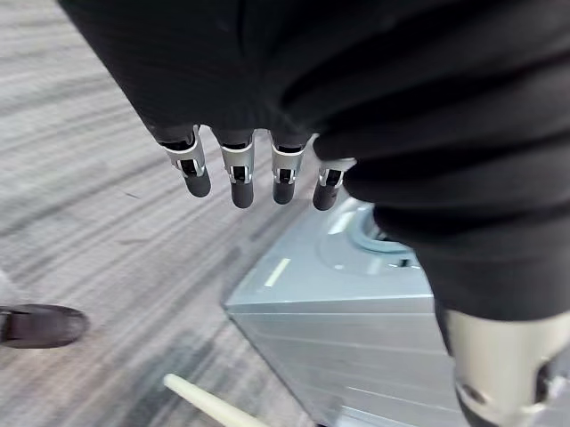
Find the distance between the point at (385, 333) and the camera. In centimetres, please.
40.1
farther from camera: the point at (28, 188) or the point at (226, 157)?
point at (28, 188)
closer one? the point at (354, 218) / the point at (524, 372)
point at (524, 372)
